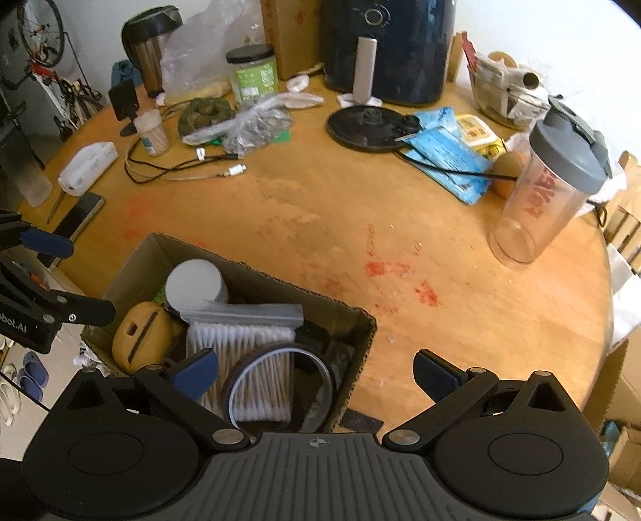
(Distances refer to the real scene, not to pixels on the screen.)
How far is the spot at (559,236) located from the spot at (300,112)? roughly 44.1 cm
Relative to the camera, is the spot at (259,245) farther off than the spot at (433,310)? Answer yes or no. yes
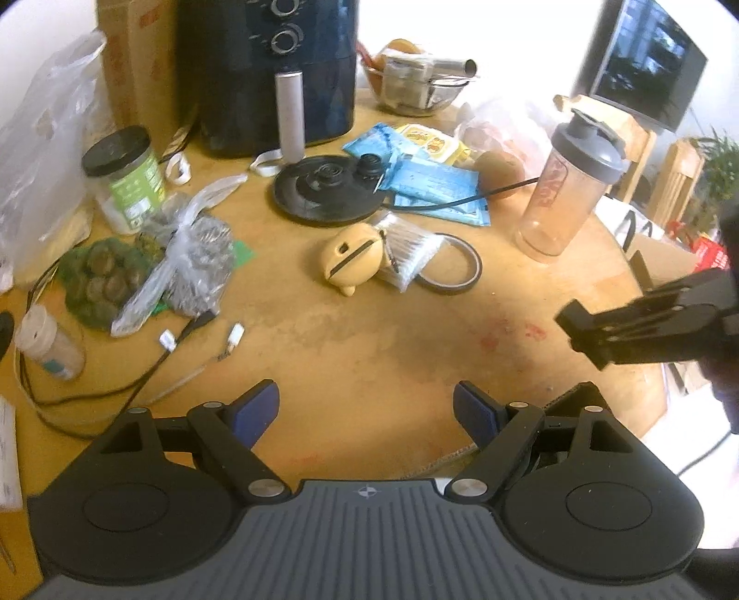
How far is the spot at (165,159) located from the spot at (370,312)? roughly 40.7 cm
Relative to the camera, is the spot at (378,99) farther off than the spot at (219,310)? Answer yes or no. yes
